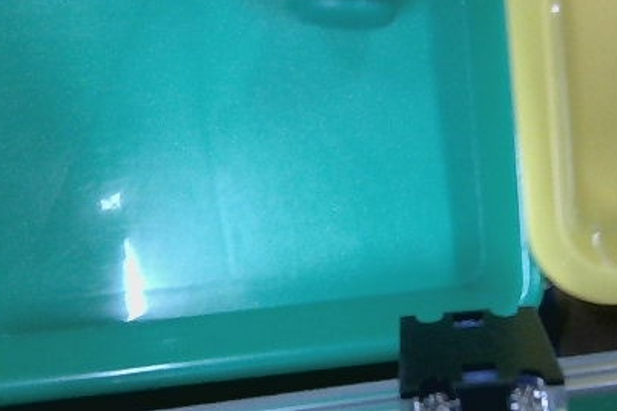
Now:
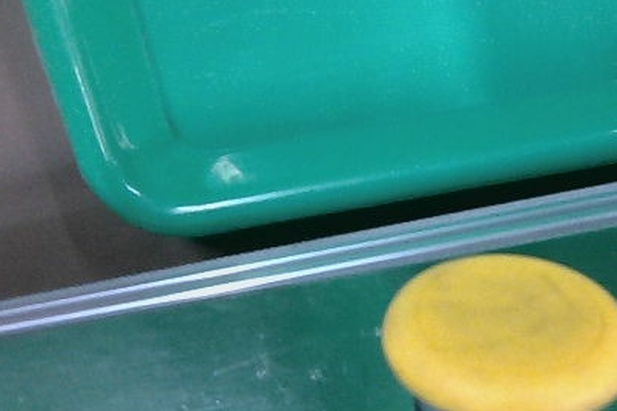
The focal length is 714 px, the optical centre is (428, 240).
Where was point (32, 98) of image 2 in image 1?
out of view
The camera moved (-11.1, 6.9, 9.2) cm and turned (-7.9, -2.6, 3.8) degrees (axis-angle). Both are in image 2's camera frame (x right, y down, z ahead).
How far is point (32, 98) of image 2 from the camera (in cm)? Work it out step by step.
Same point in image 1: out of view, so can't triangulate
Depth by eye ≈ 22.9 cm
